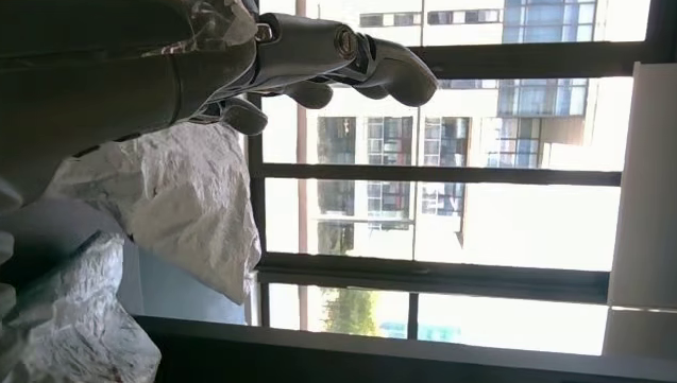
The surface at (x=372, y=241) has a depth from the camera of 2114 mm.
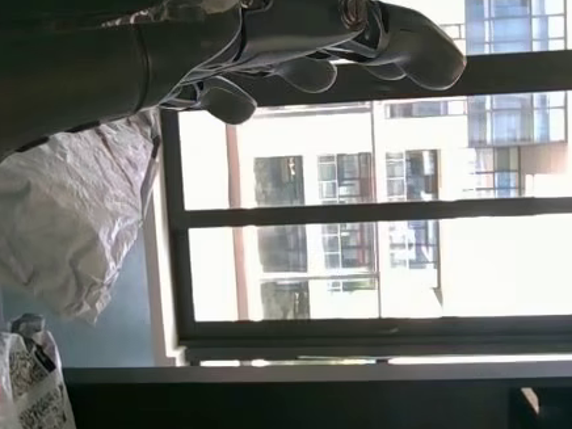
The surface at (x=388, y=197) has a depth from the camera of 2043 mm.
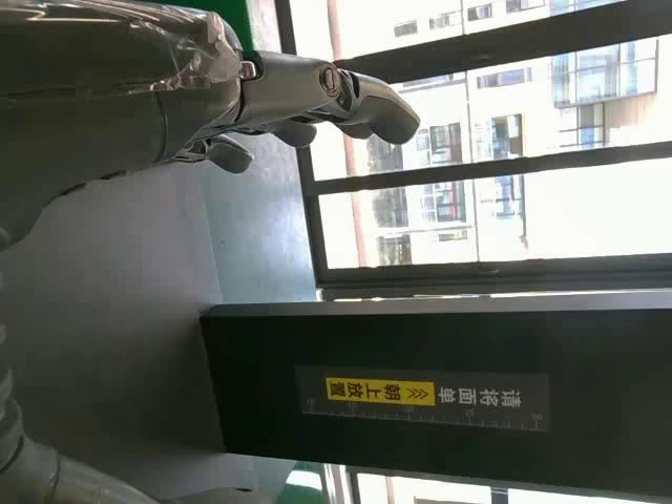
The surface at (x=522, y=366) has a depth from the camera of 329 mm.
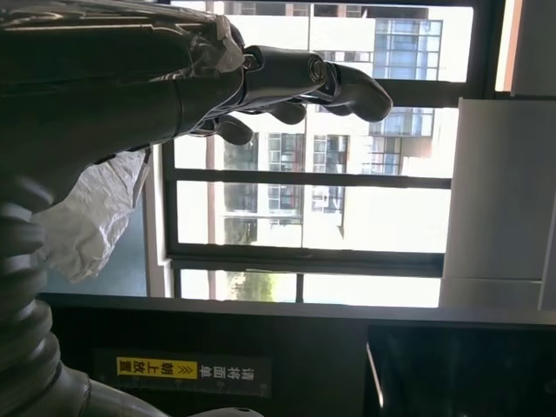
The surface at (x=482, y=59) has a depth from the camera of 1794 mm.
